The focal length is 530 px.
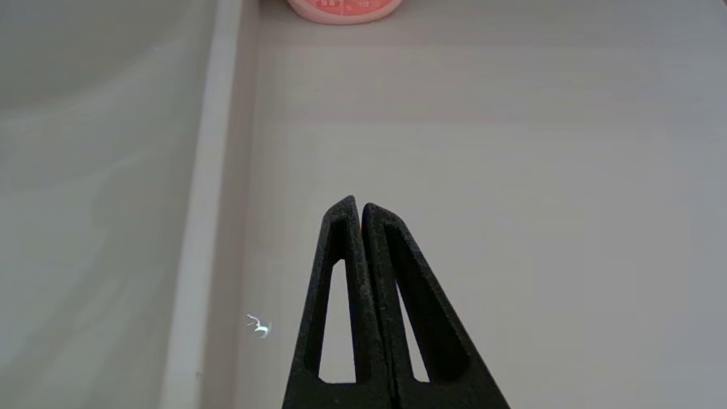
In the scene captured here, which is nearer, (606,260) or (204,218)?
(204,218)

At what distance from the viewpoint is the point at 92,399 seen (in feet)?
0.876

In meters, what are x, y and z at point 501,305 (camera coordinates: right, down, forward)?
(0.074, 0.055, 0.286)

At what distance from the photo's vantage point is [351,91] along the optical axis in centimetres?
37.0

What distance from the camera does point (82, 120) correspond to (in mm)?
387

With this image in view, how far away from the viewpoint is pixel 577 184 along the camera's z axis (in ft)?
1.099

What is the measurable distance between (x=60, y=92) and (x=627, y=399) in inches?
16.85

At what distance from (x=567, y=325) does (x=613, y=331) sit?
2.4 cm

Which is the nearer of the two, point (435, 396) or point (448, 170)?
point (435, 396)

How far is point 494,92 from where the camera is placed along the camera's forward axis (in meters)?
0.376

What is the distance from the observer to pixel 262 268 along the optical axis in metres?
0.291

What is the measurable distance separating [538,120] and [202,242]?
241mm

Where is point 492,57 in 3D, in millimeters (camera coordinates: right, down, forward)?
(92, -106, 395)

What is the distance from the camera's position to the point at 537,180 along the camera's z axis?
0.336 m

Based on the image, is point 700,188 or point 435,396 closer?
point 435,396

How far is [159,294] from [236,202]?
7.5 cm

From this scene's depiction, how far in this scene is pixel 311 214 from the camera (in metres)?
0.312

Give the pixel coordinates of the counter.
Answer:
(536,148)
